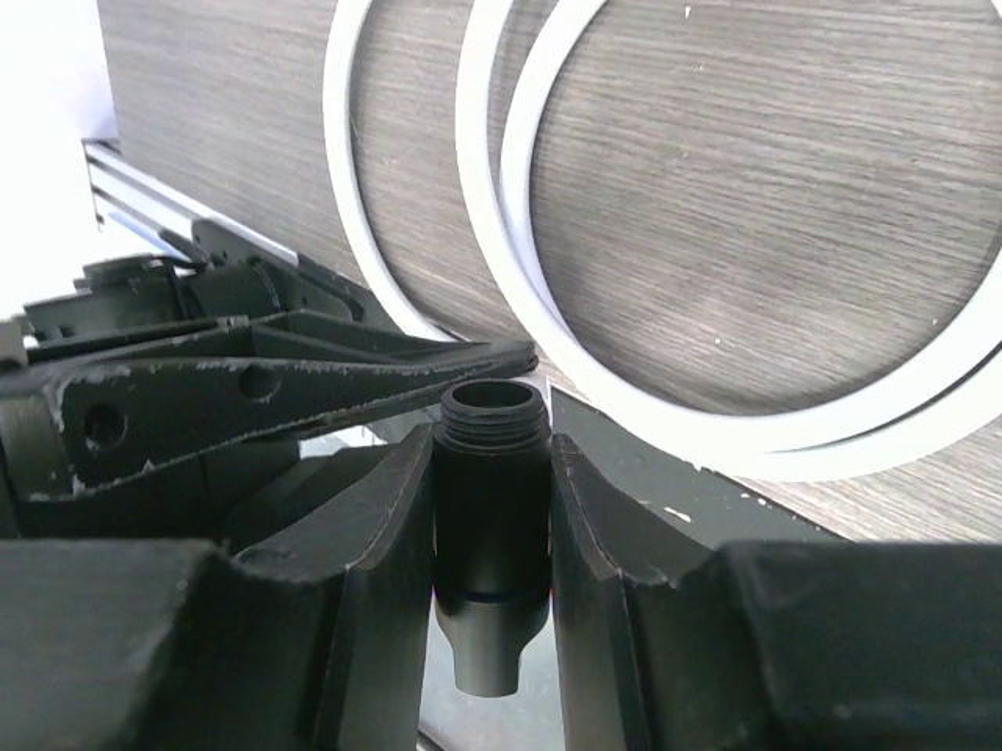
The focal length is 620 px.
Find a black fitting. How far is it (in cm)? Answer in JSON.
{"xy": [489, 518], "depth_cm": 12.1}
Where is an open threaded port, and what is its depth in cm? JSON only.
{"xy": [489, 404], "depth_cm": 13.1}
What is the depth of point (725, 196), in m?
0.233
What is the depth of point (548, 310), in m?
0.282
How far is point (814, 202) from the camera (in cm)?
21.4
